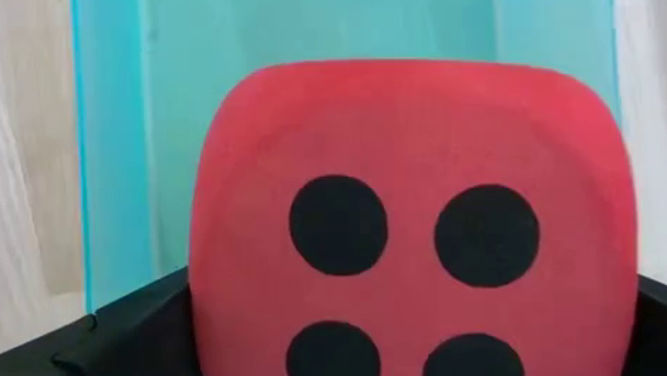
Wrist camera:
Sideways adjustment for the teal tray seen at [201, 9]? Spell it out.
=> Left seventy-six millimetres
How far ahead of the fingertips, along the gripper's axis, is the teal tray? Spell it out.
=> One hundred twenty-one millimetres
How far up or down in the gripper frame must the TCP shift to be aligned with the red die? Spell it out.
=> Up twenty-six millimetres
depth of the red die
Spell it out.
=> Seventy-two millimetres
